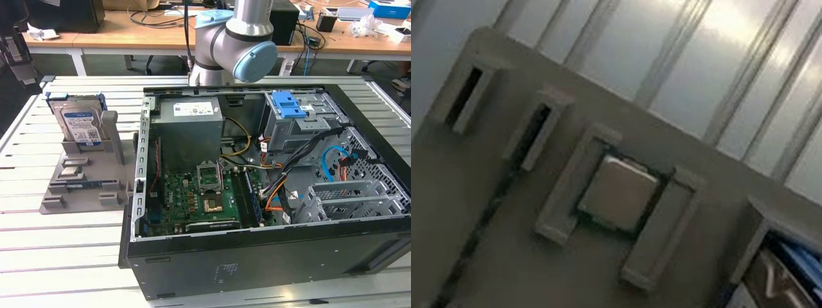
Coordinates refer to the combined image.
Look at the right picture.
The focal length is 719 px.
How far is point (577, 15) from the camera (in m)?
0.363
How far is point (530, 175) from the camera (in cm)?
35.1
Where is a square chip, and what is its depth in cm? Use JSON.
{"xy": [612, 193], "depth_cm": 34.4}
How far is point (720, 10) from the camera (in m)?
0.366
